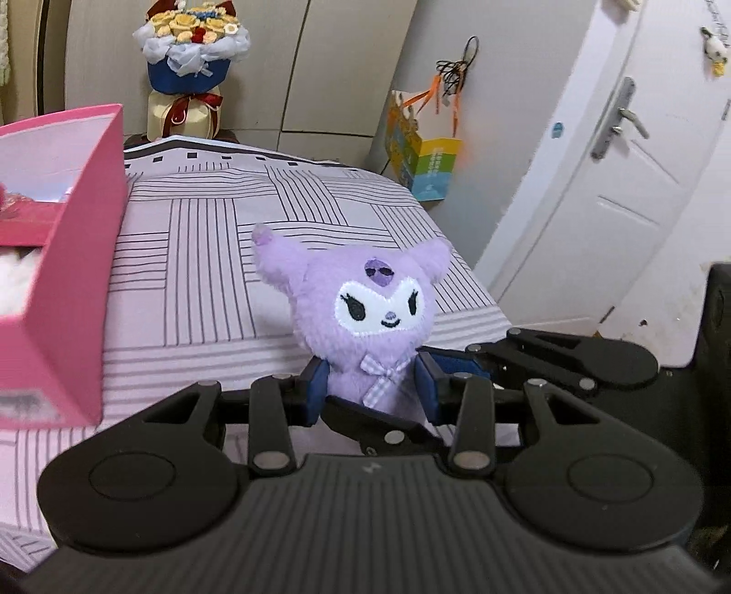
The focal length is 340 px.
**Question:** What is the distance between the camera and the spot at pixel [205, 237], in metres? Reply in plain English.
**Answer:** It's about 0.312 meters away.

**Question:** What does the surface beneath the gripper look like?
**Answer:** It is a pale surface with a pattern of dark stripes running in different directions.

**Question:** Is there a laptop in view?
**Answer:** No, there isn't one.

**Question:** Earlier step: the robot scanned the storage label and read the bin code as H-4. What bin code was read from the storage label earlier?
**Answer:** The bin code read from the label was H-4.

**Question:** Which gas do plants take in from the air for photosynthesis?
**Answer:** Plants take in carbon dioxide for photosynthesis.

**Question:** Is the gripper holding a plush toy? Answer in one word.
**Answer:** Yes

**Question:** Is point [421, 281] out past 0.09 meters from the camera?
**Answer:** Yes.

